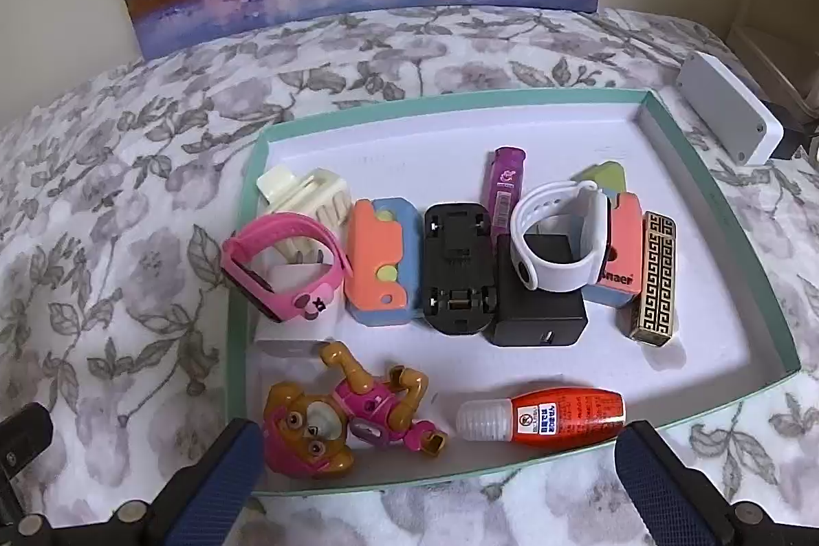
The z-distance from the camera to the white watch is 19.7 centimetres.
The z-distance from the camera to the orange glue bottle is 17.3 centimetres.
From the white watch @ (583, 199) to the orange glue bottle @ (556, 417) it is 10.5 centimetres.
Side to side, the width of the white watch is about 4.4 centimetres.
